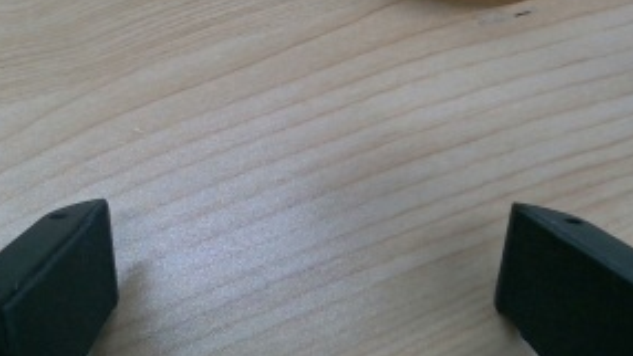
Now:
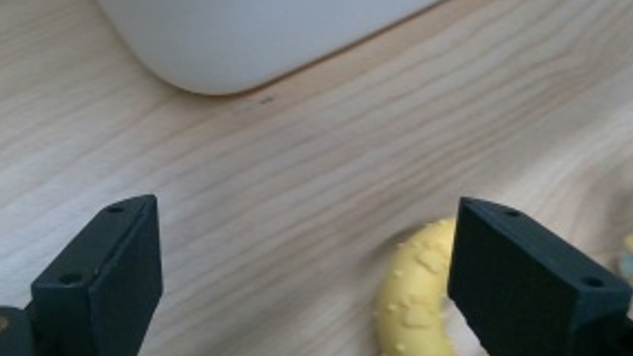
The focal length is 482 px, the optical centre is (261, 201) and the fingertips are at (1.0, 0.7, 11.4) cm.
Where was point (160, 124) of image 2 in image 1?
[390, 24]
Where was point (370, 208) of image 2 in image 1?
out of view
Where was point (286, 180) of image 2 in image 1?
[557, 101]
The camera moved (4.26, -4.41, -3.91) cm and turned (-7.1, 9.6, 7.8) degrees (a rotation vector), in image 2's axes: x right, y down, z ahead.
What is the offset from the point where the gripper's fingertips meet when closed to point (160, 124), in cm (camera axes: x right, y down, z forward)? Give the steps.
Same point in image 1: (390, 24)
Lens distortion: small
Without the rotation = (390, 24) rotated by (7.1, -9.6, -7.8) degrees = (282, -53)
Parallax in y = -53 - 124 = -177 px
Pixels from centre = -53 - 201 = -254 px
Depth = (focal length * move down - pixels from centre * move ahead) / parallax = (482 * (-4.41) - (-254) * (-3.91)) / (-177) = (-2125.62 - 993.14) / (-177) = -3118.76 / (-177) = 17.6 cm
Right of the camera = (x - centre x) * depth / focal length = (160 - 261) * 17.6 / 482 = -3.7 cm
Down from the camera = (y - centre y) * depth / focal length = (124 - 201) * 17.6 / 482 = -2.8 cm
From the fingertips = (right, down, depth) - fingertips = (-3.7, -2.8, 17.6) - (1.0, 0.7, 11.4) = (-4.7, -3.5, 6.2) cm
Between the fingers? no
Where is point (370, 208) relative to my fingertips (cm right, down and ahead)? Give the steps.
Same point in image 1: out of view, so can't triangulate
Depth ≈ 17.2 cm
Right of the camera = (x - centre x) * depth / focal length = (370 - 261) * 17.2 / 482 = 3.9 cm
Down from the camera = (y - centre y) * depth / focal length = (208 - 201) * 17.2 / 482 = 0.2 cm
From the fingertips = (right, down, depth) - fingertips = (3.9, 0.2, 17.2) - (1.0, 0.7, 11.4) = (2.9, -0.5, 5.8) cm
Between the fingers? no
